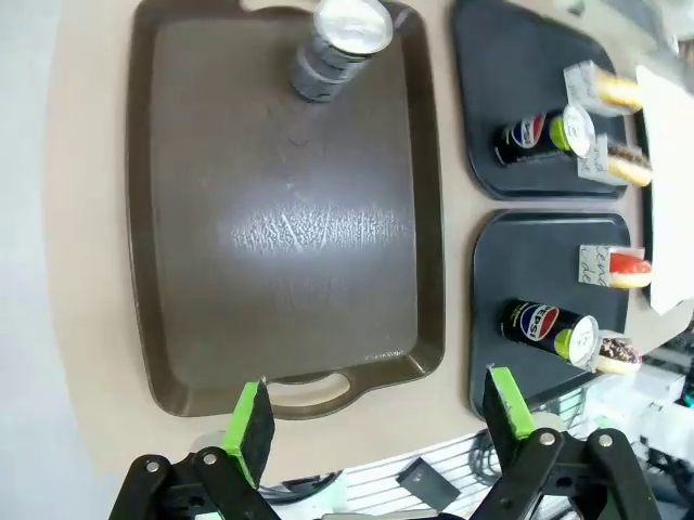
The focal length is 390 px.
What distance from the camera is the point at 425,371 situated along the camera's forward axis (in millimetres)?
397

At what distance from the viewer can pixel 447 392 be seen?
0.438 meters

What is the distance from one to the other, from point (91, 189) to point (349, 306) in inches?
10.50

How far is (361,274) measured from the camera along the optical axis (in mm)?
381

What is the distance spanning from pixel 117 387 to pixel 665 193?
823 millimetres

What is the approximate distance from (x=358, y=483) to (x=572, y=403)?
52.8 centimetres

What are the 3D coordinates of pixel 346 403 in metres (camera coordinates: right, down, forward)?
(-0.001, 0.131, 0.356)

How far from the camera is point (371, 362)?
0.395m

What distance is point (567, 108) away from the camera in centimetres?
30.5

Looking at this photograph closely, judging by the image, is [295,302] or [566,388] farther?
[566,388]

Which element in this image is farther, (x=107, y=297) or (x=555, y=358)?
(x=555, y=358)

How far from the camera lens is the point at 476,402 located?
1.470ft

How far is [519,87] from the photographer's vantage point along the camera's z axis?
1.393 ft

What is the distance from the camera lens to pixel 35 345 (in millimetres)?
286

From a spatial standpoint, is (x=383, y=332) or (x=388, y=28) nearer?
(x=388, y=28)

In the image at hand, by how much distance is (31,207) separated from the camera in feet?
0.898

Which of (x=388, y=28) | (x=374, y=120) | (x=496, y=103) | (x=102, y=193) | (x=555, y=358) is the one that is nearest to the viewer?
(x=388, y=28)

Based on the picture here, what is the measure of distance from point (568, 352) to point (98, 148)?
1.580 feet

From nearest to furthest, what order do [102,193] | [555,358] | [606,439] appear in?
[606,439] → [102,193] → [555,358]

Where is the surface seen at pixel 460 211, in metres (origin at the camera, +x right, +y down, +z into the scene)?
(0.123, -0.058, 0.414)

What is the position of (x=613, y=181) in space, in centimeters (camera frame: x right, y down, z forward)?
(38.2, -12.0, 46.6)

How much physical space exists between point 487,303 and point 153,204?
36.8cm

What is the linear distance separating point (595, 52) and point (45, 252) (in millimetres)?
770
